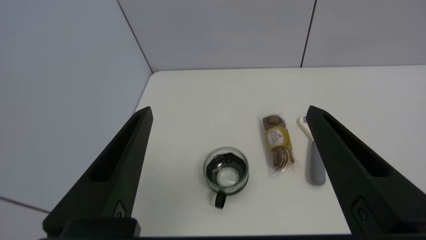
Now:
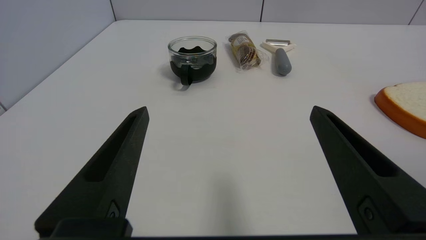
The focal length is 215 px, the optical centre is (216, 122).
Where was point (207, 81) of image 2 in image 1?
[241, 192]
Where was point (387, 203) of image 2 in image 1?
on the gripper
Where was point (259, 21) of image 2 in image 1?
[300, 66]
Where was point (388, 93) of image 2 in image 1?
out of view
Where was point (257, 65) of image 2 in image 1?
[291, 164]
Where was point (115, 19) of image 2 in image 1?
[152, 71]
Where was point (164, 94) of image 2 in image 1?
[203, 211]
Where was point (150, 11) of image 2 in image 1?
[183, 62]
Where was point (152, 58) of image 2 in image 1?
[189, 146]
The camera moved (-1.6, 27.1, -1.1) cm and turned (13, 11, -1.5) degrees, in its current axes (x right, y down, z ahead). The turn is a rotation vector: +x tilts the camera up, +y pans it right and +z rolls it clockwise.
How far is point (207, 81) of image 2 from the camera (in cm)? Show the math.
Match in image 1: (241, 192)
Lens distortion: small
With the camera's turn undone = (241, 192) rotated by (-13, -11, 1.5) degrees = (197, 251)
Parallax in y = 251 - 81 = 170 px
Pixels from centre = 251 - 122 = 129 px
Depth = (focal length · move down - pixels from centre · move ahead) / parallax = (215 · 27.1 - 129 · (-1.1)) / 170 = (5826.5 - (-141.9)) / 170 = 5968.4 / 170 = 35.1 cm
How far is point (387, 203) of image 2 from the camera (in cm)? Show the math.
Match in image 1: it moves with the camera, so can't triangulate
Depth by eye ≈ 6.6 cm
